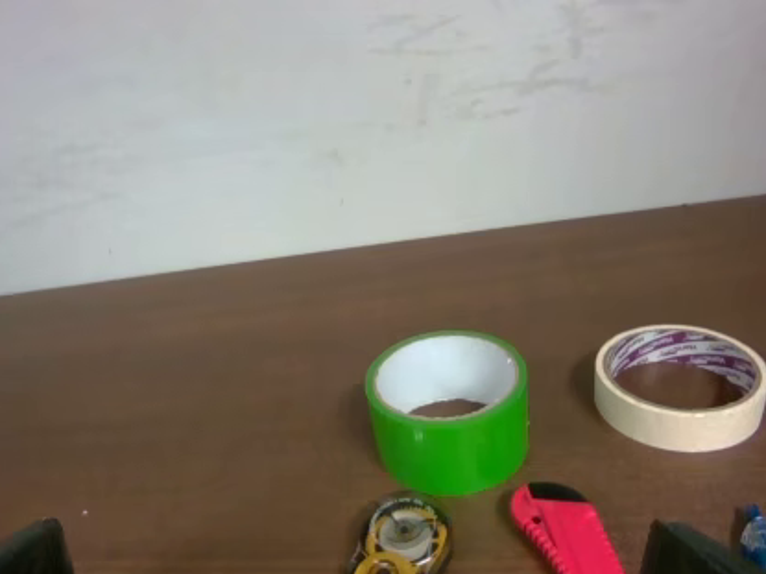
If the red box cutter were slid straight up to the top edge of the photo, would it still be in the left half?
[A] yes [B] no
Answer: [B]
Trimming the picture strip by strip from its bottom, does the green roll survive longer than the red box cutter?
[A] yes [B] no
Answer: [A]
